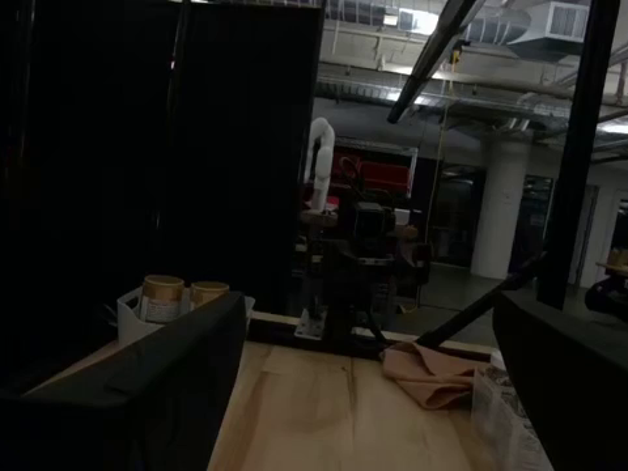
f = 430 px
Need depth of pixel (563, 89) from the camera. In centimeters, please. 429.9 centimeters.
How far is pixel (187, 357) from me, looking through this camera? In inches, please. 2.9 inches.
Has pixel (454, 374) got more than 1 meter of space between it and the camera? No.
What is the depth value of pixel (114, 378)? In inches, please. 2.5 inches.
